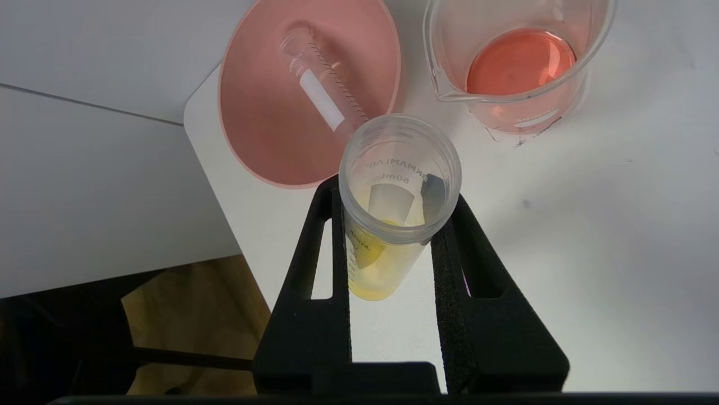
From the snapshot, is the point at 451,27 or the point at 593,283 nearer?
the point at 451,27

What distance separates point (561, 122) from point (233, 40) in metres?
0.247

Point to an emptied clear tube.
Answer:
[323,79]

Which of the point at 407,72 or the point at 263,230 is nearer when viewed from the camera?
the point at 407,72

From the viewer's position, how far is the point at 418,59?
0.292 metres

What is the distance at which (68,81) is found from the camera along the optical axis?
0.310 meters

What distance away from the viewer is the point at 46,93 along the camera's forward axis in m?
0.308

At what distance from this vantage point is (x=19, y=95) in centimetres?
29.8

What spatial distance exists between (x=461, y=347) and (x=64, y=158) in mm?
450

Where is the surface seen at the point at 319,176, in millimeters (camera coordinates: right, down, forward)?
(-28, -18, 279)

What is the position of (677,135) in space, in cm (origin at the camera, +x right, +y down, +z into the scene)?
(19.6, -3.9, 21.8)

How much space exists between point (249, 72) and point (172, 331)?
1.688 metres

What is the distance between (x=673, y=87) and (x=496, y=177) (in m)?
0.114

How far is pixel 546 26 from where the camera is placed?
24.9 cm

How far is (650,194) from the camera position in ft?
0.735

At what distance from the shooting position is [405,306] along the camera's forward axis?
296 mm

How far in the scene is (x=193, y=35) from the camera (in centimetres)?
33.9

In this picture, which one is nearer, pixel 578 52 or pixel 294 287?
pixel 294 287
